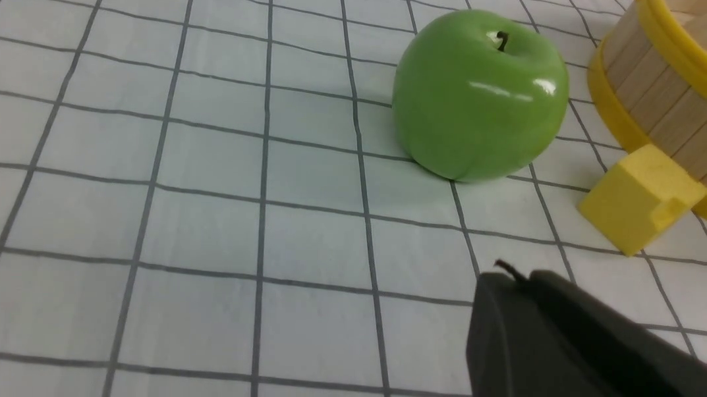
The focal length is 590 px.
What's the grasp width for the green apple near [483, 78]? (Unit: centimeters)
Maybe 7.7 cm.
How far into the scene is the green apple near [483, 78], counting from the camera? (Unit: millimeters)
Looks like 254 mm.
